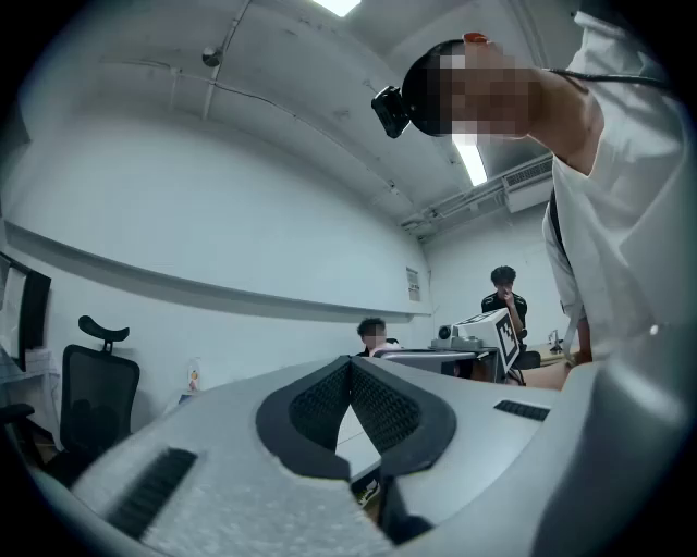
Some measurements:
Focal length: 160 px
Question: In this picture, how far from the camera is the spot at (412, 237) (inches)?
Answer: 114.0

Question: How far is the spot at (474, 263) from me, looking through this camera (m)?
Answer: 2.319

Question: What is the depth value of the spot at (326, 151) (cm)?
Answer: 169.8

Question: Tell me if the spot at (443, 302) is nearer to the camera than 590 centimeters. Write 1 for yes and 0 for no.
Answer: 1

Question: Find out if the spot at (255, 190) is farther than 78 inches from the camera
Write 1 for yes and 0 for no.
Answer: 0

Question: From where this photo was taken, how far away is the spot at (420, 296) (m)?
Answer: 2.656

